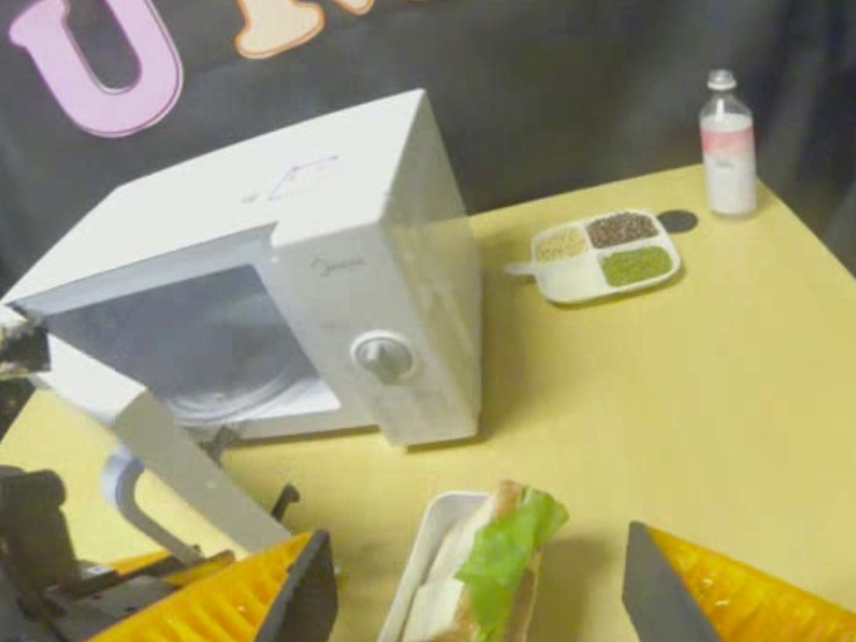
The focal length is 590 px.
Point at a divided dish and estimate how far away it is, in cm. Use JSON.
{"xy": [604, 258], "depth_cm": 61.6}
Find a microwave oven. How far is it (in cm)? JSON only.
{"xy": [321, 266], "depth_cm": 36.8}
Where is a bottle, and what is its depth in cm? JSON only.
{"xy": [728, 149], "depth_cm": 56.1}
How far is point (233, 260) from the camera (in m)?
0.404
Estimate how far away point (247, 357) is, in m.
0.604
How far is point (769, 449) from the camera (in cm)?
38.4
